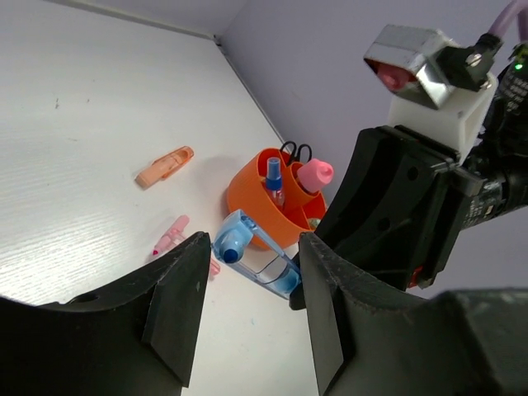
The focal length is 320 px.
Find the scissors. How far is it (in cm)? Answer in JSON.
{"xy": [295, 152], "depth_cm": 52.5}
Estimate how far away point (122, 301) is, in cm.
7.0
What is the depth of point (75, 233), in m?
0.331
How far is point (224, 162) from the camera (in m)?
0.565
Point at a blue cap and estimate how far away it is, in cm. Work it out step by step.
Position in the image: (274, 177)
Opposite edges: (273, 157), (273, 190)
Span in pixels = 190 - 157 = 33 px
True span ≈ 4.4 cm
Distance = focal length * true span / span in pixels = 320 * 4.4 / 33 = 42.7 cm
